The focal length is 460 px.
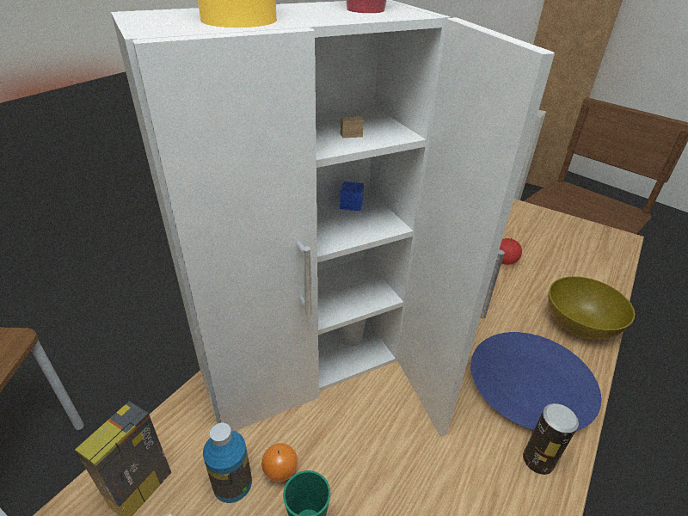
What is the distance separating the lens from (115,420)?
2.168 feet

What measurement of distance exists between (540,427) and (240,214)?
57.9cm

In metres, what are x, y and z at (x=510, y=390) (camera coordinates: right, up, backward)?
(0.335, -0.265, -0.923)

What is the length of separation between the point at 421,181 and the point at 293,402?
473 mm

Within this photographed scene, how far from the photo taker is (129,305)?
209.3 centimetres

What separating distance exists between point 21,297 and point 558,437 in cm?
229.7

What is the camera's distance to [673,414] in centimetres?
170.5

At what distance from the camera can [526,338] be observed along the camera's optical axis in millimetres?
1021

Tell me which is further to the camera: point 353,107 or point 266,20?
point 353,107

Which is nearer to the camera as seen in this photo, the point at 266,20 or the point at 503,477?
the point at 266,20

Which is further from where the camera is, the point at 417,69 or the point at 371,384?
the point at 371,384

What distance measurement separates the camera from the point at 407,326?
892 millimetres

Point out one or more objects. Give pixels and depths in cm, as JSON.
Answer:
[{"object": "plate", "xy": [533, 378], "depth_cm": 94.6}, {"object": "block", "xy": [352, 126], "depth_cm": 66.8}, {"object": "bottle", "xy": [227, 463], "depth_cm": 67.6}, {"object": "bowl", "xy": [589, 308], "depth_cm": 110.8}]

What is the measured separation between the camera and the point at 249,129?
20.98 inches

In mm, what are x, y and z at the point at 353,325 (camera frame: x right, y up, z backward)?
(20, -139, -947)

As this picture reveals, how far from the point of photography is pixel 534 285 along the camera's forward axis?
1195mm

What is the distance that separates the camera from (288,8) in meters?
0.610

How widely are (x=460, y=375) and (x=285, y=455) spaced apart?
31.3 centimetres
